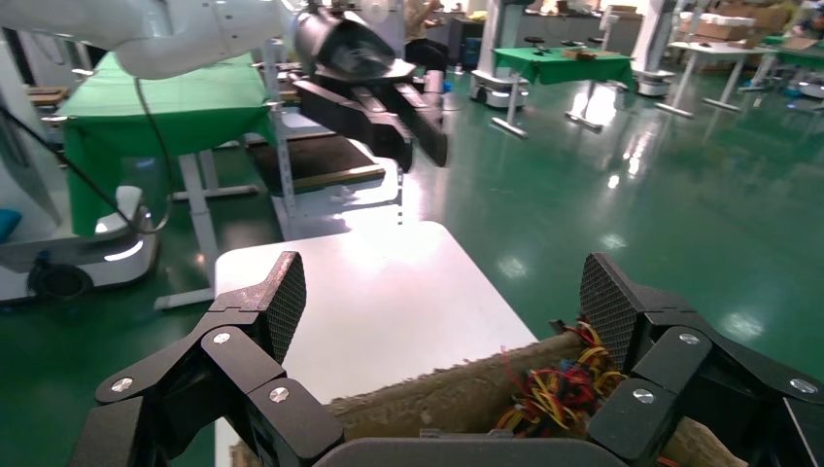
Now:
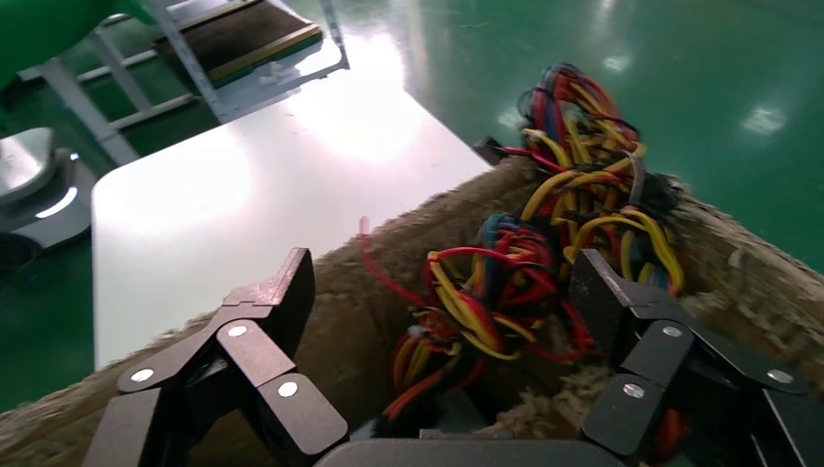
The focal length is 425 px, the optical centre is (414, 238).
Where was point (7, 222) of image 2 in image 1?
[77, 256]
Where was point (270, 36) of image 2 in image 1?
[344, 165]
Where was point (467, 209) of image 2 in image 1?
[547, 352]
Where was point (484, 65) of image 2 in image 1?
[505, 225]
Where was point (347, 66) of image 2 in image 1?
[400, 204]
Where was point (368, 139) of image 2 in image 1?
[433, 277]
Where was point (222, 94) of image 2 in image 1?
[297, 201]
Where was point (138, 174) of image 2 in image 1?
[251, 258]
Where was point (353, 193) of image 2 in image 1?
[419, 315]
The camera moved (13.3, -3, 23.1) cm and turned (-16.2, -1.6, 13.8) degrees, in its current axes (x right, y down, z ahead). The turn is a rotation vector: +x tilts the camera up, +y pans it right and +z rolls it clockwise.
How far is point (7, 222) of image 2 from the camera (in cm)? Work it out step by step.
In image 1: (77, 256)
Lens distortion: small
With the camera's turn undone = (77, 256) rotated by (16.2, 1.6, -13.8) degrees = (95, 214)
Parallax in x = 95 - 7 = 88 px
Pixels from centre = 95 - 414 = -319 px
Depth = (focal length × move right - pixels from centre × move ahead) / parallax = (425 × 13.3 - (-319) × 23.1) / 88 = (5652.5 - (-7368.9)) / 88 = 13021.4 / 88 = 148.0 cm
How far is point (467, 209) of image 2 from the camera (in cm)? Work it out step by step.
In image 1: (547, 352)
Lens distortion: small
With the camera's turn undone = (547, 352) rotated by (16.2, 1.6, -13.8) degrees = (566, 195)
Parallax in x = 566 - 467 = 99 px
Pixels from centre = 566 - 414 = 152 px
Depth = (focal length × move right - pixels from centre × move ahead) / parallax = (425 × 13.3 - 152 × 23.1) / 99 = (5652.5 - 3511.2) / 99 = 2141.3 / 99 = 21.6 cm
